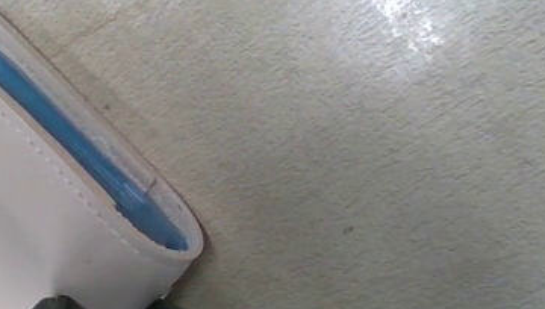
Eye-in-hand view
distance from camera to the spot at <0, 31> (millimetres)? About 137 mm from the camera.
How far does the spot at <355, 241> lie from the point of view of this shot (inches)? That's 5.1 in.
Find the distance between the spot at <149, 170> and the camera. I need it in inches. 5.4 in, roughly.
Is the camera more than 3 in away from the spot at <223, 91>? Yes
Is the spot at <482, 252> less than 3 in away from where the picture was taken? No
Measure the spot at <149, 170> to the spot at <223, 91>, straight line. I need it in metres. 0.024 m
